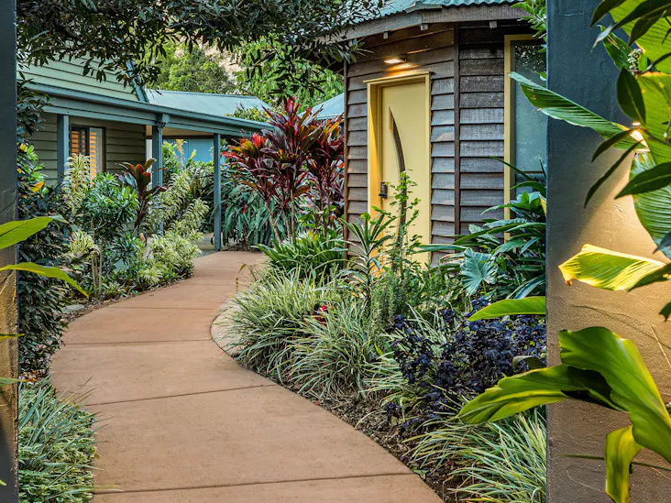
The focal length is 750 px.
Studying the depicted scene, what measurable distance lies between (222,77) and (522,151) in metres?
31.6

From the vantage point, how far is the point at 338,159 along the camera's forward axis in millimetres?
9288

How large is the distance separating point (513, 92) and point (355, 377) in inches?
116

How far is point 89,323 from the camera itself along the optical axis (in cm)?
778

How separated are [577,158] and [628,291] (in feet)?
1.63

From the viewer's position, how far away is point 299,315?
6314 millimetres

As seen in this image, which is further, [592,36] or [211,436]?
[211,436]

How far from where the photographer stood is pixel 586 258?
2286mm

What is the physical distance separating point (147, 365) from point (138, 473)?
216 cm

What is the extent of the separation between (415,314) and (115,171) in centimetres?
1130

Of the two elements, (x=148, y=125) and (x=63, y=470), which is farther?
(x=148, y=125)

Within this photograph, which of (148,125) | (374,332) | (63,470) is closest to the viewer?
(63,470)

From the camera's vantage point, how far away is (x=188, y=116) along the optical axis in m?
14.1

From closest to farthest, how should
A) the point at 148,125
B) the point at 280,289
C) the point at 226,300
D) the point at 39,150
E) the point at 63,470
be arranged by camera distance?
the point at 63,470, the point at 280,289, the point at 226,300, the point at 39,150, the point at 148,125

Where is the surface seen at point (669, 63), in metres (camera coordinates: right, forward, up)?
(0.82, 1.81, 0.46)

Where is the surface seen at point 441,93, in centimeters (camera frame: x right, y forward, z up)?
(101, 704, 151)

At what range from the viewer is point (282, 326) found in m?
6.36

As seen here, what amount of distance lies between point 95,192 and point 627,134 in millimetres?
9584

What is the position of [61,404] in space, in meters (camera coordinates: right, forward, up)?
(-1.53, 4.30, -0.85)

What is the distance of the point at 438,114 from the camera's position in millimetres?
7083

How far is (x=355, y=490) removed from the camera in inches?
154

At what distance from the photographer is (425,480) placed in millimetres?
4080

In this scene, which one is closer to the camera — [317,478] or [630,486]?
[630,486]
